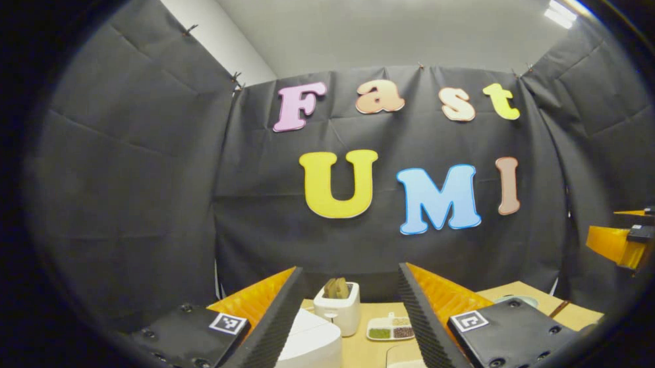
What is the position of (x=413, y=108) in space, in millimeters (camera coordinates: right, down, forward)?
(411, -420, 899)

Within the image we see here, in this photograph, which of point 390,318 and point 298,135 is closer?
point 390,318

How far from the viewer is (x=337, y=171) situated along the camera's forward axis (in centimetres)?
95.2

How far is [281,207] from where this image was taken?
3.205 ft

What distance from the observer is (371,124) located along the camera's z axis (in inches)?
37.59

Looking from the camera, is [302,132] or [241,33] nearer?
[302,132]

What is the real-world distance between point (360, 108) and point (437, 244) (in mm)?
819

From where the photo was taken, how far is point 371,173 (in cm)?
89.5

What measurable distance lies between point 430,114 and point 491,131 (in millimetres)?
327

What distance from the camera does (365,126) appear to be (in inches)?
37.88

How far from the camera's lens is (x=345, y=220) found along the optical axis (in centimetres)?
88.7

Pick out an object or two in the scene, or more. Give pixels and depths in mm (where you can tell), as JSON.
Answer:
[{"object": "glossy white rice cooker", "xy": [308, 351]}, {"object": "white chopstick holder", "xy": [339, 310], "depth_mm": 533}]

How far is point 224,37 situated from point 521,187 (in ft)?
9.667

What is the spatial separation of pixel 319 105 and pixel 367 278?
1015 mm

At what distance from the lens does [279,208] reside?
3.211 feet

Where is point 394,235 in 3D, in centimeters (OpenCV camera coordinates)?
(27.3, 24.5, 81.7)

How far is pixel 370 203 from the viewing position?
870 mm

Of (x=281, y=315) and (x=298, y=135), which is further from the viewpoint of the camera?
(x=298, y=135)
